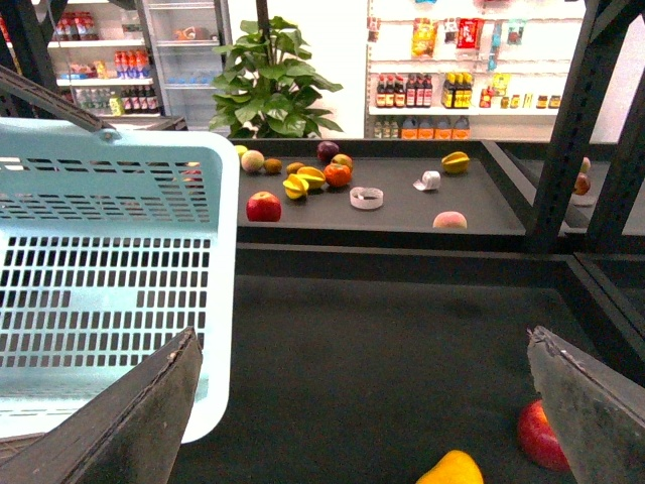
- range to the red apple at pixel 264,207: 1023 mm
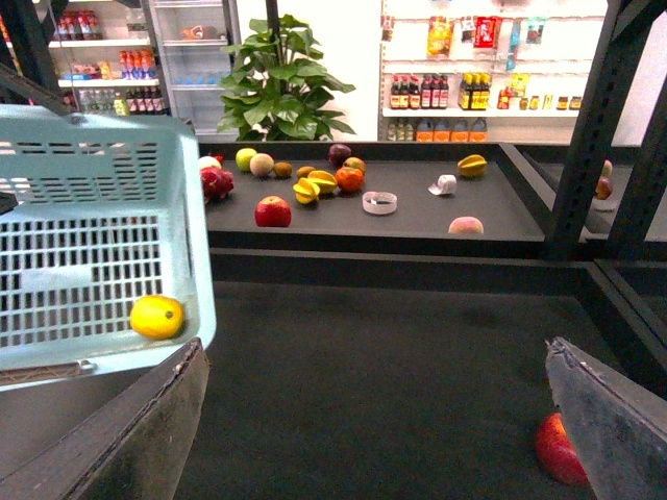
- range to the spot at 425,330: 732 mm
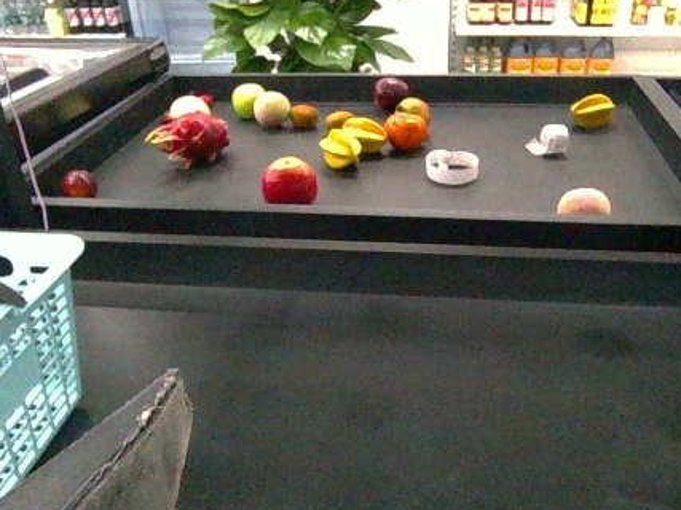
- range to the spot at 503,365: 720 mm
